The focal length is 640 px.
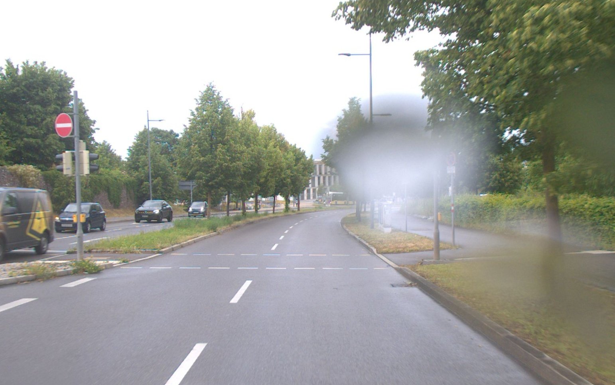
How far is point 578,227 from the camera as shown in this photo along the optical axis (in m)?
20.1

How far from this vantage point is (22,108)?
190 feet

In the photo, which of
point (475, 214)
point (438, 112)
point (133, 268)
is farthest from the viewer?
point (475, 214)

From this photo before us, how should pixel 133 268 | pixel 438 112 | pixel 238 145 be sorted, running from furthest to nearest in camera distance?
pixel 238 145
pixel 133 268
pixel 438 112

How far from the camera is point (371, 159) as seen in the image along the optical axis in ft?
141

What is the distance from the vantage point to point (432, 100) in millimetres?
10285

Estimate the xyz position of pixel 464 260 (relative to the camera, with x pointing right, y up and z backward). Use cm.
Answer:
(388, -161, -1584)

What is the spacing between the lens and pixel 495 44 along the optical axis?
25.1 ft

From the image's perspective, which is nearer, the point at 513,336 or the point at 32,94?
the point at 513,336

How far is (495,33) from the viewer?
6.90 metres

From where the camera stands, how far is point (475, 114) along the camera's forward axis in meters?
8.56

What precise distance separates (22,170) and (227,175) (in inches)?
655

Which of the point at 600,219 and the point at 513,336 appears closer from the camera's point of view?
the point at 513,336

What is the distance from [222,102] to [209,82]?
134cm

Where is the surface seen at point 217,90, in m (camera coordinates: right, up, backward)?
(-5.35, 5.85, -38.85)

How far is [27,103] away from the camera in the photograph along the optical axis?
5481 cm

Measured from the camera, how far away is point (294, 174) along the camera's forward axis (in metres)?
71.6

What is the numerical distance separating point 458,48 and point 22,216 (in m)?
14.1

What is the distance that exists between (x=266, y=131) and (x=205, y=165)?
1818 centimetres

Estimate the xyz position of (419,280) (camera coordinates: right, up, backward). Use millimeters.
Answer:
(2171, -1633, -12424)

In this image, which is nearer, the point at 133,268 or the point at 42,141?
the point at 133,268

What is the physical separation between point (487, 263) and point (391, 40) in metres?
7.06

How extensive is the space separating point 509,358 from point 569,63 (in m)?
2.84
